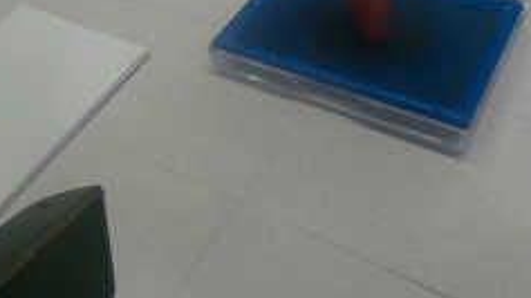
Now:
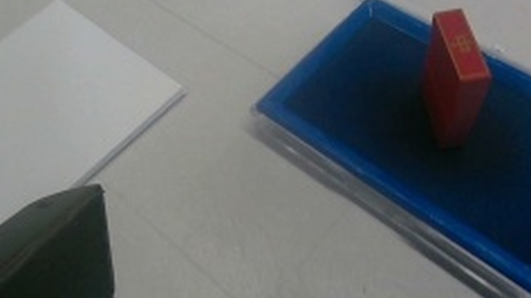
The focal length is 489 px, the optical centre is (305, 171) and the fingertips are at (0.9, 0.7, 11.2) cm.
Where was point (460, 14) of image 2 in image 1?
out of view
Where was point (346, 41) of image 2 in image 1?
out of view
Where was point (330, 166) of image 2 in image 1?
[284, 75]
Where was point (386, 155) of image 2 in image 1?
[327, 57]
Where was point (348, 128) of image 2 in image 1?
[293, 45]
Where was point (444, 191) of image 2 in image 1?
[378, 71]
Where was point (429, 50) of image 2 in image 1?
out of view
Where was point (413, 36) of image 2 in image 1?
out of view
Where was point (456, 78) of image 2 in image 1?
out of view
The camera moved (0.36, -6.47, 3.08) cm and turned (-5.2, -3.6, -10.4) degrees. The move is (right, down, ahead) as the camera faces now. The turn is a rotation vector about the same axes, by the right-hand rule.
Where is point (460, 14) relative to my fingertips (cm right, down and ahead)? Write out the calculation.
In image 1: out of view, so can't triangulate
Estimated depth ≈ 17.1 cm
Right of the camera = (x - centre x) · depth / focal length = (460 - 305) · 17.1 / 489 = 5.4 cm
Down from the camera = (y - centre y) · depth / focal length = (14 - 171) · 17.1 / 489 = -5.5 cm
From the fingertips = (right, down, depth) - fingertips = (5.4, -5.5, 17.1) - (0.9, 0.7, 11.2) = (4.5, -6.2, 5.9) cm
Between the fingers? no
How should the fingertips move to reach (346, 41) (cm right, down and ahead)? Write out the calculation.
In image 1: out of view, so can't triangulate
Estimated depth ≈ 22.6 cm
Right of the camera = (x - centre x) · depth / focal length = (346 - 305) · 22.6 / 489 = 1.9 cm
Down from the camera = (y - centre y) · depth / focal length = (41 - 171) · 22.6 / 489 = -6.0 cm
From the fingertips = (right, down, depth) - fingertips = (1.9, -6.0, 22.6) - (0.9, 0.7, 11.2) = (1.0, -6.7, 11.4) cm
Between the fingers? no
